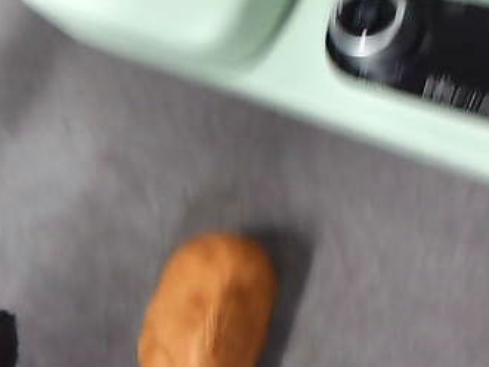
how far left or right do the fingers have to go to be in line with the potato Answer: Left by 2.7 centimetres
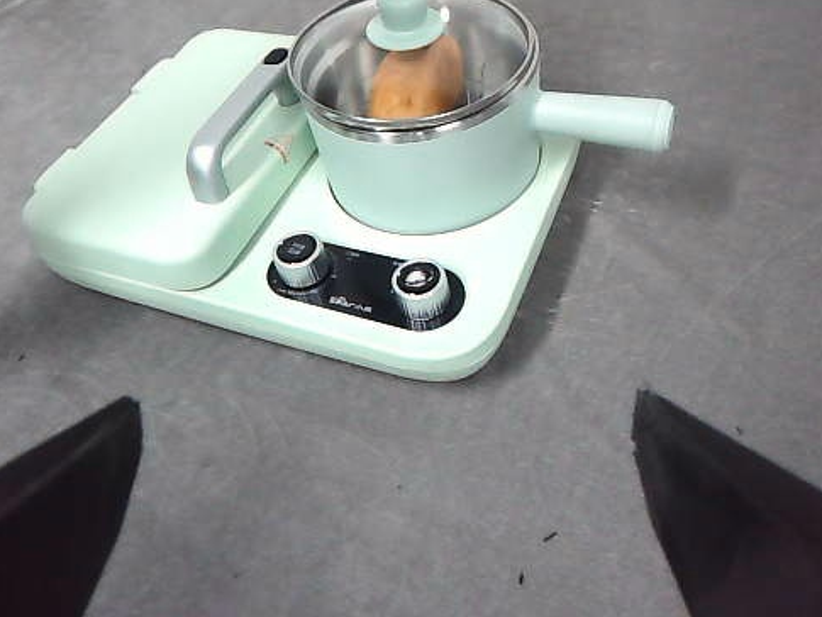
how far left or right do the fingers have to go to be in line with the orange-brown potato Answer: Right by 1.8 centimetres
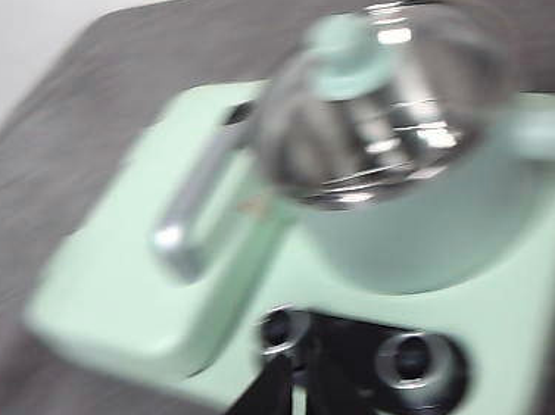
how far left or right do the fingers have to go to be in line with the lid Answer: Right by 5.0 centimetres
